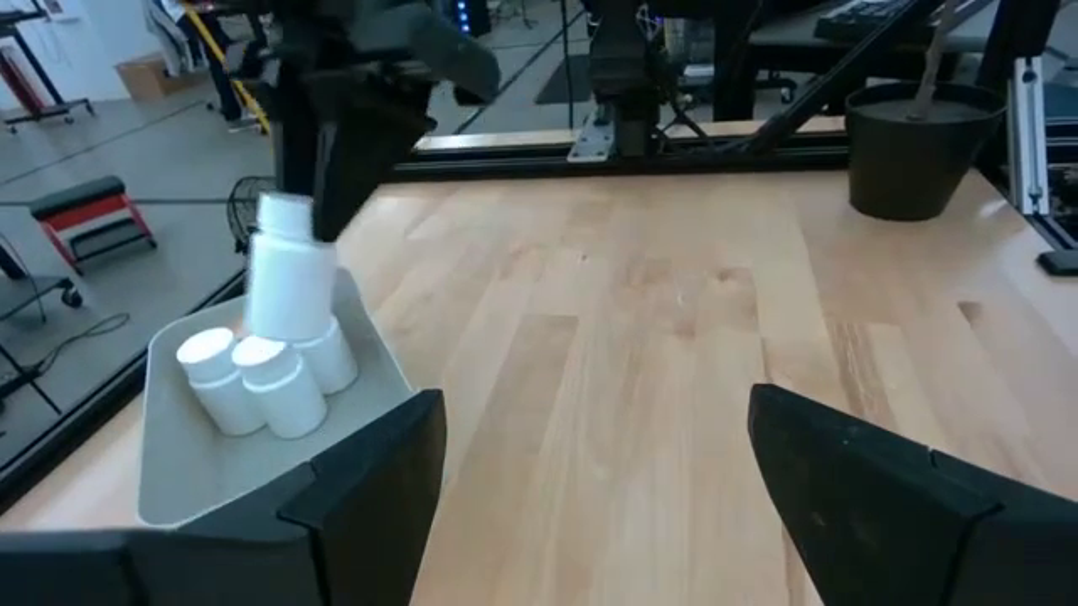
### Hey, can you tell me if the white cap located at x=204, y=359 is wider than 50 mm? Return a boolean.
false

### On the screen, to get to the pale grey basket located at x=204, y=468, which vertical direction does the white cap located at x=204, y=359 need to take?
down

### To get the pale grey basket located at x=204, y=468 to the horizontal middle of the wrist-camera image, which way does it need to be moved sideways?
right

